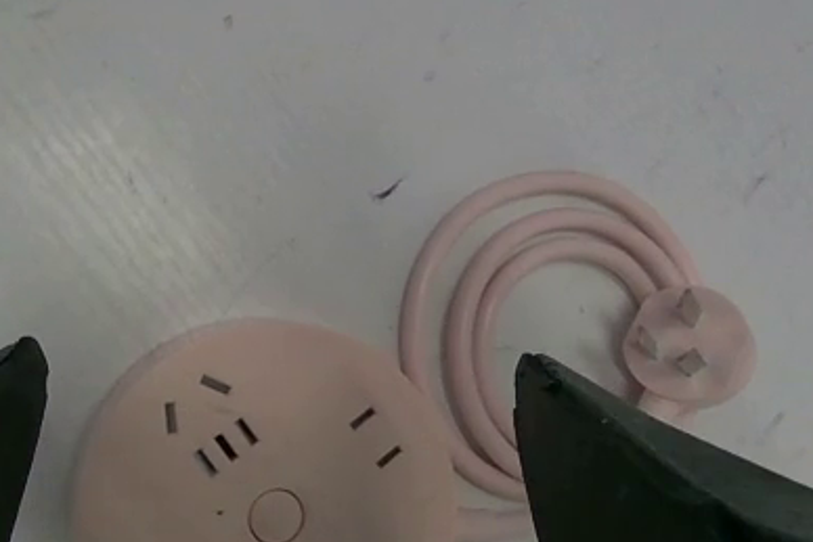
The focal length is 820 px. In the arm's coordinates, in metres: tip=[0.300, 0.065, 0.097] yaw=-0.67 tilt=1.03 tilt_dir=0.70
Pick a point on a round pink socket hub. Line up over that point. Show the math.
Round pink socket hub: pixel (265, 540)
Going straight down, the gripper lands at: (205, 365)
Gap right in the image: about 0.016 m
Gap up in the image: about -0.044 m
Image right, in the arm's axes = (cos(yaw), sin(yaw)) = (cos(-0.67), sin(-0.67)) = (0.784, -0.621)
Image up, in the arm's axes = (-sin(yaw), cos(yaw)) = (0.621, 0.784)
Move = gap right * image right + gap up * image up = 0.016 * (0.784, -0.621) + (-0.044) * (0.621, 0.784) = (-0.015, -0.044) m
New position = tip + move = (0.300, 0.065) + (-0.015, -0.044) = (0.285, 0.021) m
Distance to move = sqrt((-0.015)^2 + (-0.044)^2) = 0.046 m
Lined up already (within 0.02 m)? 0.046 >= 0.02, so no
